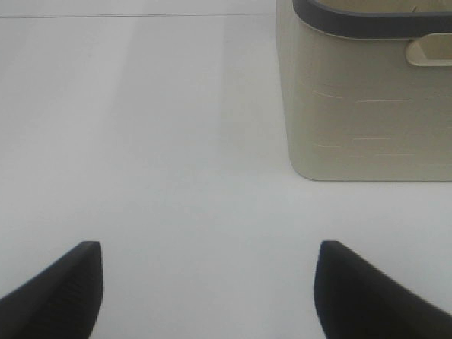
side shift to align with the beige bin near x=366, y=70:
5.2 inches right
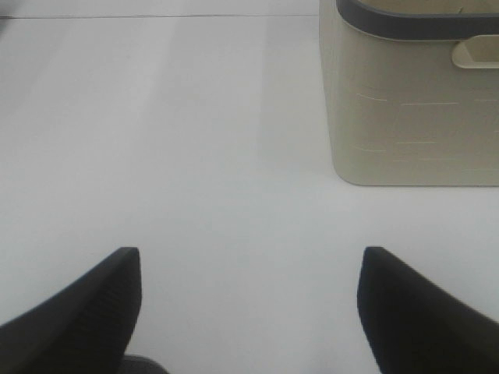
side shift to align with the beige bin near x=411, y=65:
5.1 inches right
